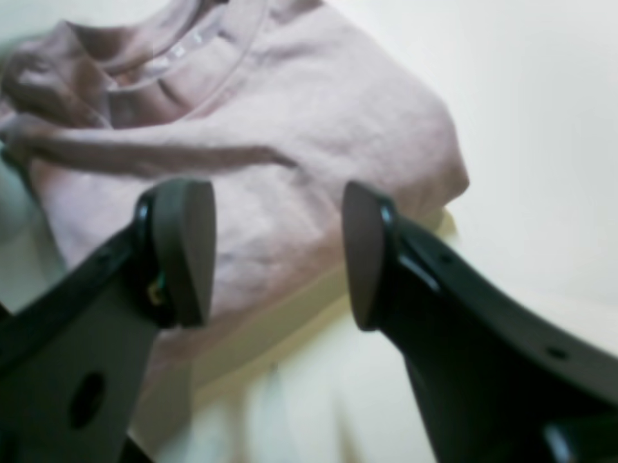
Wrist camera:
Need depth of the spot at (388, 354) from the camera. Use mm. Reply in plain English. The camera sees the spot at (388, 354) at a depth of 196 mm.
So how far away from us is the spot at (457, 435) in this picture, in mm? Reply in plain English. Along the camera's viewing axis, the spot at (457, 435) is 71 mm out.
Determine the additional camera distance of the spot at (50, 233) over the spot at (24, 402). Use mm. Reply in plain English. Seen from the camera, the spot at (50, 233) lies further off than the spot at (24, 402) by about 166 mm.
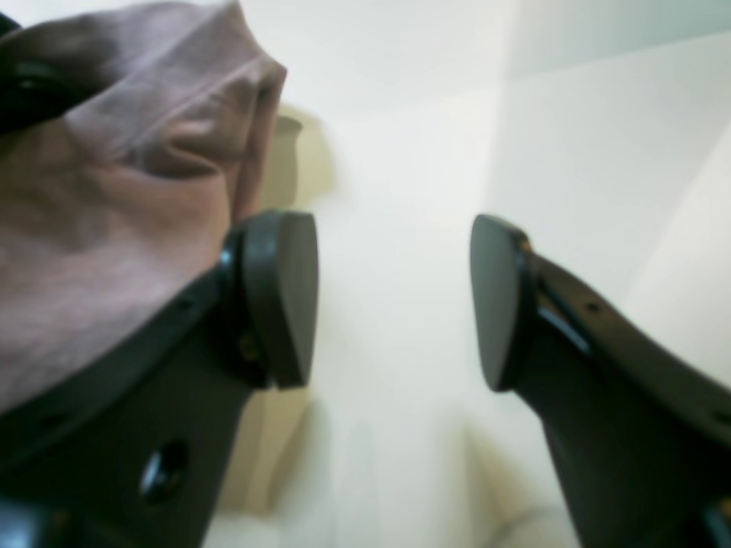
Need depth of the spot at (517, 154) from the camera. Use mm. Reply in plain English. The camera sees the spot at (517, 154) at a depth of 230 mm.
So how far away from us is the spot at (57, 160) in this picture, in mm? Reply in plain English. Along the camera's viewing axis, the spot at (57, 160) is 166 mm out.
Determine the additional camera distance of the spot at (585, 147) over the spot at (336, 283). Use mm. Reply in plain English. Seen from the camera, the spot at (585, 147) lies further off than the spot at (336, 283) by about 33 mm.
